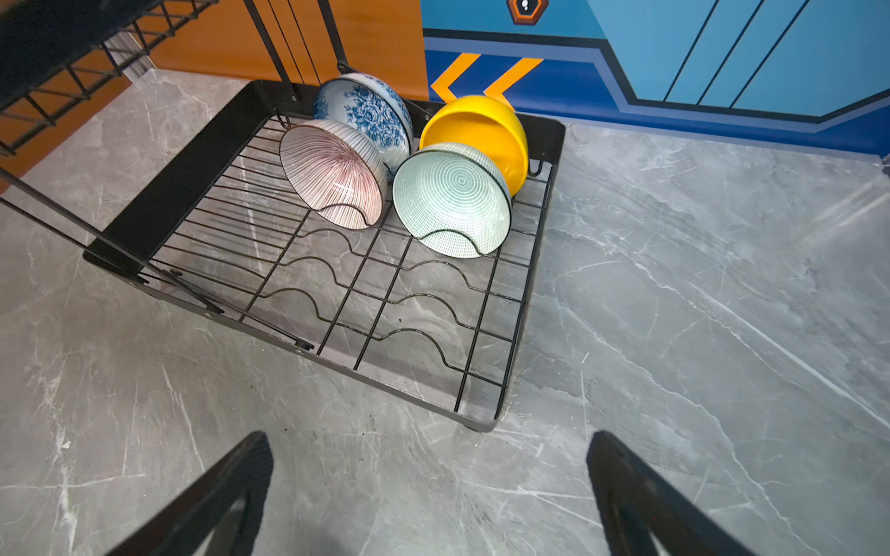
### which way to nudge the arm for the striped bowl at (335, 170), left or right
Left

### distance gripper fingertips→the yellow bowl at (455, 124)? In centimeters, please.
27.7 cm

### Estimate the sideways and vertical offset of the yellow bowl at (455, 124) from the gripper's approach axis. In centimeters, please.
Right 2.5 cm, up 6.9 cm

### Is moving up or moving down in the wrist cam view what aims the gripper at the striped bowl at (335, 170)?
Up

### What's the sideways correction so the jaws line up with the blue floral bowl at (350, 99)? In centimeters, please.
Left 9.1 cm

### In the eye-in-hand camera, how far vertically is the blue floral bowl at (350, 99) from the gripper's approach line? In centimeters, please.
Up 8.9 cm

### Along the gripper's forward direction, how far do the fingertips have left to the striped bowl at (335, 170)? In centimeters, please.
30.5 cm

